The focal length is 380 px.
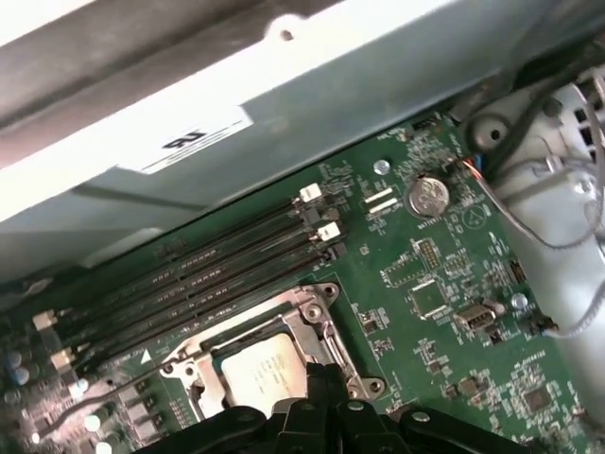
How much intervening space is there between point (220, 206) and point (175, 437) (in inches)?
4.75

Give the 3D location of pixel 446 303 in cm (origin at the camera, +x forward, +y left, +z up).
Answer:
(19.6, -7.6, -3.8)

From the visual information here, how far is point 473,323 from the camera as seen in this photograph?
0.599 feet

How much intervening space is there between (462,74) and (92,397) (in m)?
0.238

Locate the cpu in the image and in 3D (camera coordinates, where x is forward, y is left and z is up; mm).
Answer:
(265,374), at (187, 19, -71)

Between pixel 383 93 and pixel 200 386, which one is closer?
pixel 383 93

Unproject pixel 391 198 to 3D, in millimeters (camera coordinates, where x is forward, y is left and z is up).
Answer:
(195, -46, 17)

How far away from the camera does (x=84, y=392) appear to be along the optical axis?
195 mm

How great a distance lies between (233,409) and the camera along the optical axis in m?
0.106

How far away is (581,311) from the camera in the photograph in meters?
0.210

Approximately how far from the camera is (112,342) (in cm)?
19.4

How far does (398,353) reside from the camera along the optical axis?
0.643ft

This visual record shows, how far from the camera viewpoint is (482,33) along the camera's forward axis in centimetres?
10.8

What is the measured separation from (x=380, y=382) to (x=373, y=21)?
18.5 cm

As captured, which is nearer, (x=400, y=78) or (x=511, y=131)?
(x=400, y=78)

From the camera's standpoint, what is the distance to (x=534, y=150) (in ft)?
0.701

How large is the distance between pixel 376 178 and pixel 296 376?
0.109 meters
